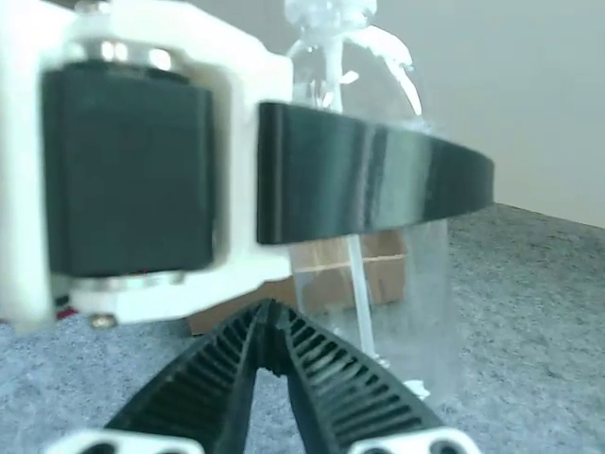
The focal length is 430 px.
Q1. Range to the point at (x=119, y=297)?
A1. 61 millimeters

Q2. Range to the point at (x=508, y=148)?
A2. 415 millimeters

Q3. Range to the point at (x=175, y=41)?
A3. 60 millimeters

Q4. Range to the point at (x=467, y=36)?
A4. 391 millimeters

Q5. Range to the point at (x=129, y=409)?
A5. 80 millimeters

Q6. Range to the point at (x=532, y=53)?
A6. 367 millimeters

